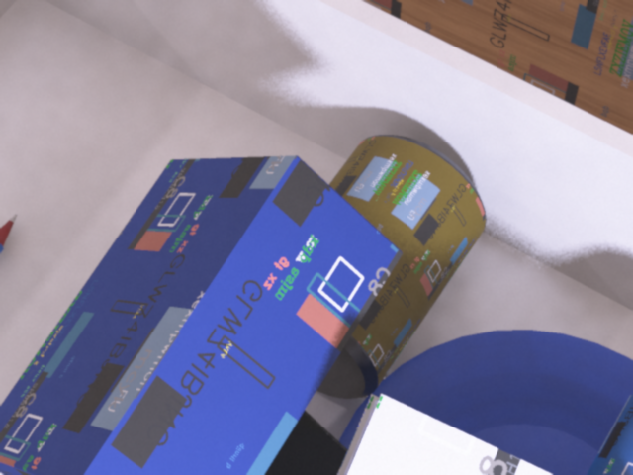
What's the camera depth reading for the point at [379, 318]? Use a full sentence. The camera's distance to the point at [379, 318] comes out to 0.770 metres.
What's the camera depth reading for the point at [228, 386]? Use a full sentence. The camera's distance to the point at [228, 386] comes out to 0.665 metres.
What's the camera depth reading for the point at [35, 152]? Use a full sentence. The camera's distance to the point at [35, 152] comes out to 0.892 metres.
What's the camera depth reading for the point at [467, 436]? Use a full sentence. The camera's distance to the point at [467, 436] comes out to 0.656 metres.
What's the camera depth reading for the point at [351, 246]? Use a full sentence. The camera's distance to the point at [351, 246] comes out to 0.694 metres.
What's the camera depth reading for the point at [90, 14]? Use a full sentence. The camera's distance to the point at [90, 14] comes out to 0.927 metres.
Calculate the distance from the point at [351, 246] to the point at [379, 318]. Answer in a sentence. The direct distance between the point at [351, 246] and the point at [379, 318] works out to 0.085 metres.
